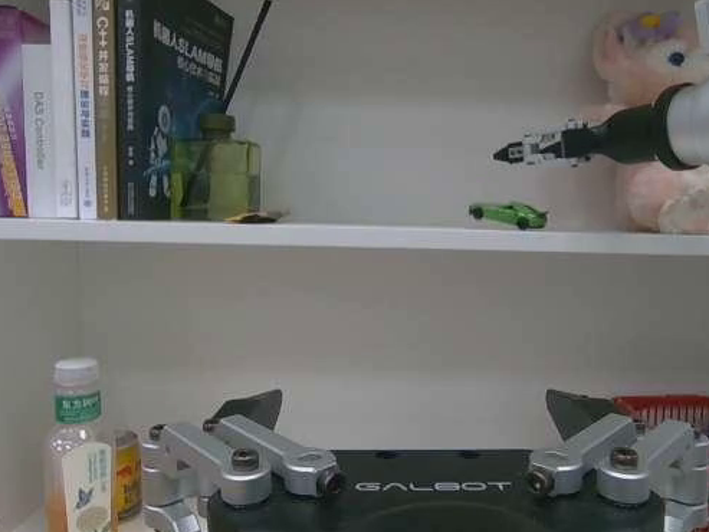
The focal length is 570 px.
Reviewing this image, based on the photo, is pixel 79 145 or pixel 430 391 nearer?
pixel 79 145

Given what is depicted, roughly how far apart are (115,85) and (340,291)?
1.179 feet

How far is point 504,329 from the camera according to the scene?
2.498 ft

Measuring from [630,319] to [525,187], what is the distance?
0.769 feet

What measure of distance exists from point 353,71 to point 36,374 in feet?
1.752

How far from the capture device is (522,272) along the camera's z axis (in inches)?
29.68

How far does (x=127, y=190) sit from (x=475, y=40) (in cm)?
46.5

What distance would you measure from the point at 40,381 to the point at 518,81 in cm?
70.1

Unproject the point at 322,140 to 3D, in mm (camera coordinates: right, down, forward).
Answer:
(-41, -164, 746)

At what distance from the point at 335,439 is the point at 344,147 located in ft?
1.299

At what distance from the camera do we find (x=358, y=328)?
76.6 cm

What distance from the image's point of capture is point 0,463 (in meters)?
0.617

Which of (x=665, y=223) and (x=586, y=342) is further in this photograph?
(x=586, y=342)

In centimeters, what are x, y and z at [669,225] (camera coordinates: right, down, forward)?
(31.4, -4.1, 54.8)

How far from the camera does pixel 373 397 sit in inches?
30.50

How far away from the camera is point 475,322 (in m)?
0.762

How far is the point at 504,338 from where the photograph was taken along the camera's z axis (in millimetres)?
762

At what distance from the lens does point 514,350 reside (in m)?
0.764

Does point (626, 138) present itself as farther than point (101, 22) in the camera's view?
No

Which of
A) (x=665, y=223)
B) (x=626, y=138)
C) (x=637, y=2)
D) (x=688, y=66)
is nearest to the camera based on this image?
(x=626, y=138)

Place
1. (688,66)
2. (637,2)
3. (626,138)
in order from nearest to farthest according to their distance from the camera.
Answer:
(626,138)
(688,66)
(637,2)

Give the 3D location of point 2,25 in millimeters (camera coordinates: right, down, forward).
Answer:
(-340, -233, 565)

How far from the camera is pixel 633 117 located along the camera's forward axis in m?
0.455
